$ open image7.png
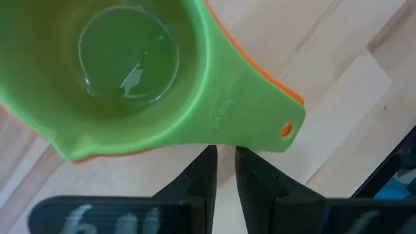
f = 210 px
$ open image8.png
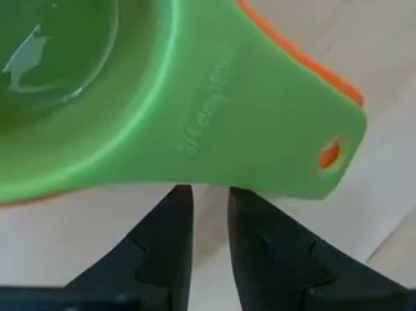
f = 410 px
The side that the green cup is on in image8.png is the left.
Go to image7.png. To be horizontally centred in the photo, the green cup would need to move right.
